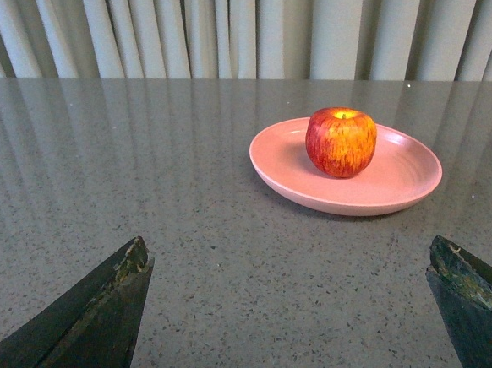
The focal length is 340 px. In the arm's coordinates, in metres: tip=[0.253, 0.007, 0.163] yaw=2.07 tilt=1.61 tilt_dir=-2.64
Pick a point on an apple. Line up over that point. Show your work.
Apple: at (341, 133)
Where the gripper would land: below the picture
Error right in the picture ≈ 0.075 m
Error up in the picture ≈ 0.217 m
Picture right, in the arm's axes = (cos(yaw), sin(yaw)) = (cos(2.07), sin(2.07)) = (-0.479, 0.878)
Picture up, in the arm's axes = (-sin(yaw), cos(yaw)) = (-0.878, -0.479)
Move = error right × picture right + error up × picture up = 0.075 × (-0.479, 0.878) + 0.217 × (-0.878, -0.479) = (-0.226, -0.038) m
Goal = tip + move = (0.253, 0.007) + (-0.226, -0.038) = (0.027, -0.031) m
Length of the move = √((-0.226)² + (-0.038)²) = 0.229 m
Lined up to begin with (within 0.02 m)? 0.229 ≥ 0.02, so no
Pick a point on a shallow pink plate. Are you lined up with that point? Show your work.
Shallow pink plate: at (403, 173)
Where the gripper would land: below the picture
Error right in the picture ≈ 0.152 m
Error up in the picture ≈ 0.234 m
Picture right, in the arm's axes = (cos(yaw), sin(yaw)) = (cos(2.07), sin(2.07)) = (-0.479, 0.878)
Picture up, in the arm's axes = (-sin(yaw), cos(yaw)) = (-0.878, -0.479)
Move = error right × picture right + error up × picture up = 0.152 × (-0.479, 0.878) + 0.234 × (-0.878, -0.479) = (-0.278, 0.021) m
Goal = tip + move = (0.253, 0.007) + (-0.278, 0.021) = (-0.025, 0.028) m
Length of the move = √((-0.278)² + 0.021²) = 0.279 m
Lined up (within 0.02 m)? 0.279 ≥ 0.02, so no
